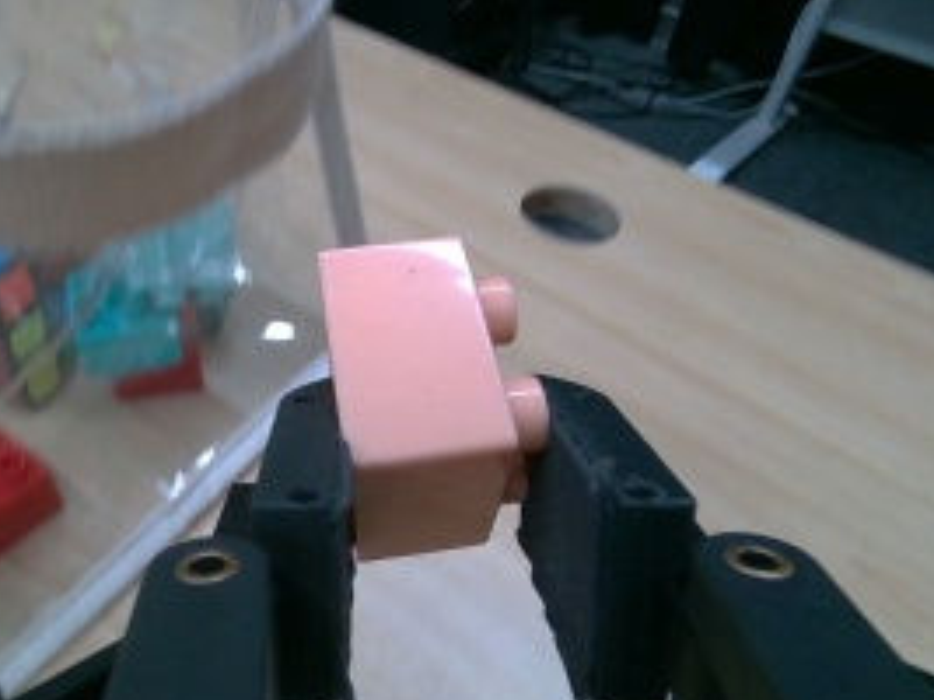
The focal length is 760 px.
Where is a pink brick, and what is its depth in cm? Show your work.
Pixel: (418, 393)
Endpoints: (418, 241), (459, 547)
Apparent span = √((459 − 418)² + (547 − 241)²) = 309 px
Actual span ≈ 4.0 cm
Distance from the camera = focal length × actual span / apparent span = 760 × 4.0 / 309 = 9.8 cm
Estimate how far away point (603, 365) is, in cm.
30.5
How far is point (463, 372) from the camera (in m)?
0.09
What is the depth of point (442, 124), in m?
0.42
